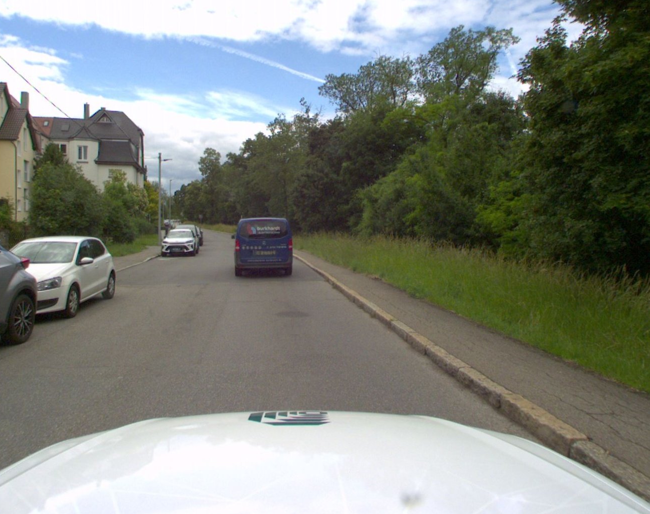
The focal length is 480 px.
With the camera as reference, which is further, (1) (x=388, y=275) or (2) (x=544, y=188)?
(1) (x=388, y=275)

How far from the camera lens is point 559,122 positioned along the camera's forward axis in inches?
377

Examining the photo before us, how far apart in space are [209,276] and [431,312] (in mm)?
8226

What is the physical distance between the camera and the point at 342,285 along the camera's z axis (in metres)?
12.1

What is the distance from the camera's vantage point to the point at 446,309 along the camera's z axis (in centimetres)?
921

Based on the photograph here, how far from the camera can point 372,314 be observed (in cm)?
880

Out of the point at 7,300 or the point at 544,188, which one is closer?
the point at 7,300

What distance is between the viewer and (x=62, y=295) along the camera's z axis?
801 cm

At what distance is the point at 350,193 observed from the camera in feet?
128

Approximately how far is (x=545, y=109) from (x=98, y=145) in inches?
2267

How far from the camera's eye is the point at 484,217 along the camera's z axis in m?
16.1

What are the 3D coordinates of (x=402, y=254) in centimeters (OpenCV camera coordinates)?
(242, -11, 1593)

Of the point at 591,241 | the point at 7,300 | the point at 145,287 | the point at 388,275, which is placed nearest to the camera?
the point at 7,300

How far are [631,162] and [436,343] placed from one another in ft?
18.1

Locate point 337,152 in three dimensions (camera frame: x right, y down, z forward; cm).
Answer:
(98, -901, 4180)

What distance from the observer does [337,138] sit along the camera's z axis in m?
41.8

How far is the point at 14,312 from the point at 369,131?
109ft

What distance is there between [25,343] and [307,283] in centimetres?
804

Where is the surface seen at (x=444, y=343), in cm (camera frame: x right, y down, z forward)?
(141, 102, 609)

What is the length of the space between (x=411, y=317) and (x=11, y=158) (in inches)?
1843

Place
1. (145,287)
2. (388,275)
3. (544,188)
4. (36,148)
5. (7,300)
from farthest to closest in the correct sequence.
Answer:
1. (36,148)
2. (388,275)
3. (145,287)
4. (544,188)
5. (7,300)

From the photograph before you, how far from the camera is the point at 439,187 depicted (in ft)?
59.6

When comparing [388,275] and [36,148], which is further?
[36,148]
